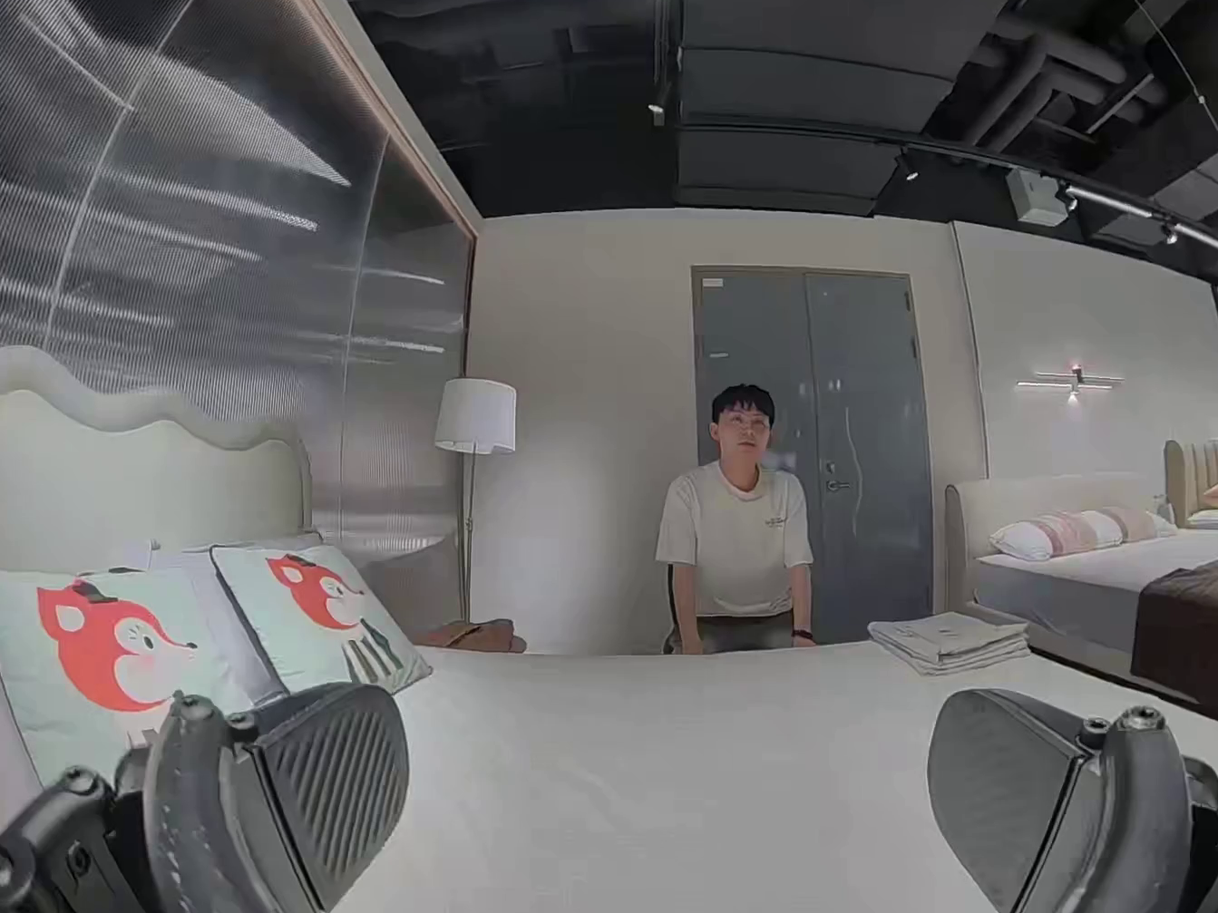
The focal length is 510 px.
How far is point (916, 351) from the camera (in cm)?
300.9
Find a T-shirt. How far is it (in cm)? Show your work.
Pixel: (744, 540)
Opposite edges: (658, 539), (807, 539)
Apparent size = 807 − 658 = 149 px
Actual size ≈ 44.2 cm
Distance from the camera = focal length × actual size / apparent size = 510 × 44.2 / 149 = 151.3 cm
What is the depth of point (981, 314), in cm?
302.2
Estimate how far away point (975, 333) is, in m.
3.005
